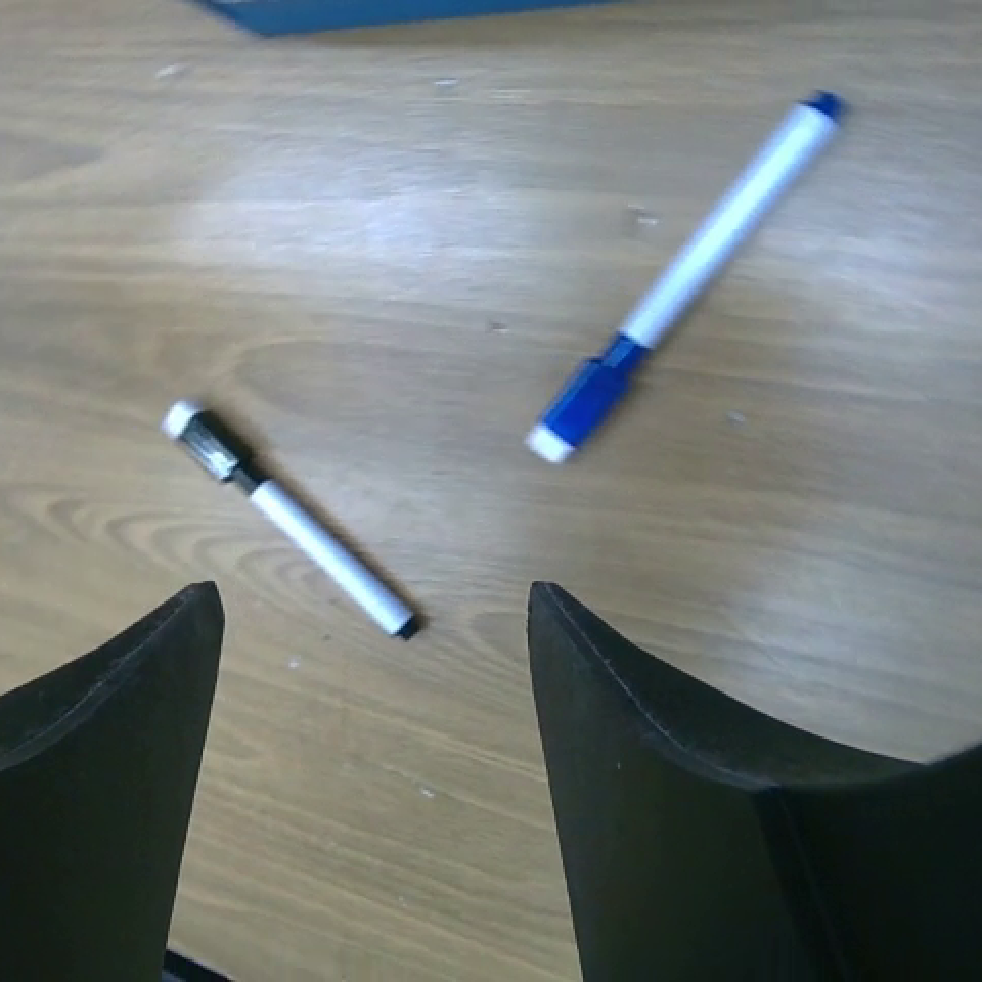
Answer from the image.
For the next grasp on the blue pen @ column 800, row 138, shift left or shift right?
That's right.
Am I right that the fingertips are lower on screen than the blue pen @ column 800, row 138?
Yes.
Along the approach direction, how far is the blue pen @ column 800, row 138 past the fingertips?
10.5 cm from the fingertips.
